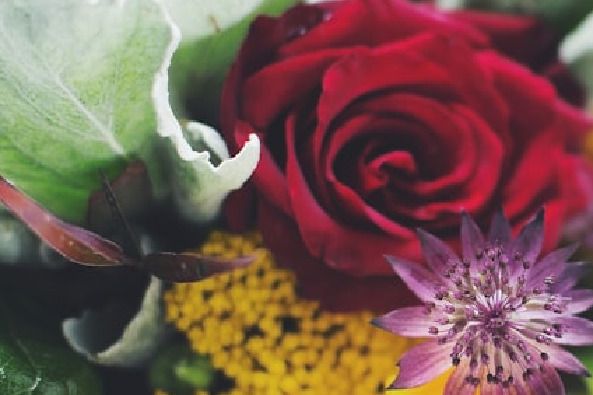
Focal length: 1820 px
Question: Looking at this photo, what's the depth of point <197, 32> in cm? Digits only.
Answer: 30.6

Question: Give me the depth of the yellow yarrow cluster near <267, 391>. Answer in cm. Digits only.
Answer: 31.5

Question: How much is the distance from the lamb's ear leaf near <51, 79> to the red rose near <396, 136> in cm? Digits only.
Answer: 6.2

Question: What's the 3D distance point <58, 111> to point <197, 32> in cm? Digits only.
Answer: 2.9

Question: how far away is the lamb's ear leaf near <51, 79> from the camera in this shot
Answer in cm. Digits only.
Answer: 28.6

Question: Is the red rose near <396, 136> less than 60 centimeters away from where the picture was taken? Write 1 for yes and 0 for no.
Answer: 1

